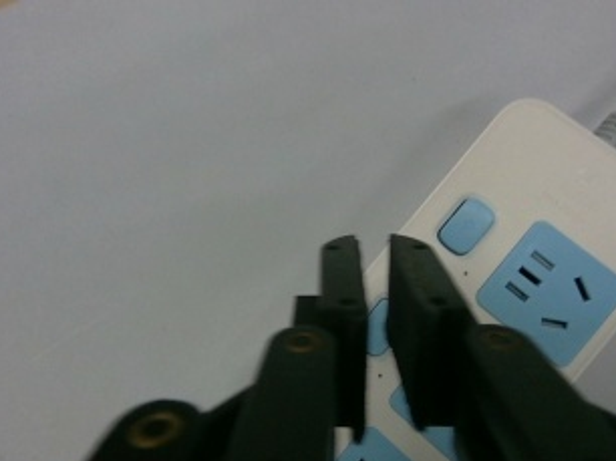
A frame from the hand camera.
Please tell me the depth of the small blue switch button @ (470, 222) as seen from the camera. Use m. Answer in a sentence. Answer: The small blue switch button @ (470, 222) sits 0.140 metres from the camera.
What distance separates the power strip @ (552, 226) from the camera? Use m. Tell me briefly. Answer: The power strip @ (552, 226) is at a depth of 0.137 metres.
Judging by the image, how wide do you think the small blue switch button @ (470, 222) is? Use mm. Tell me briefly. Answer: The small blue switch button @ (470, 222) is roughly 12 millimetres across.
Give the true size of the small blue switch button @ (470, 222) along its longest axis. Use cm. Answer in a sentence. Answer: The estimate for the length of the small blue switch button @ (470, 222) is 1.9 centimetres.
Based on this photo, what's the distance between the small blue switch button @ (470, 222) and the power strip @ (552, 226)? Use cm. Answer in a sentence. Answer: The real-world distance between the small blue switch button @ (470, 222) and the power strip @ (552, 226) is approximately 2.6 centimetres.
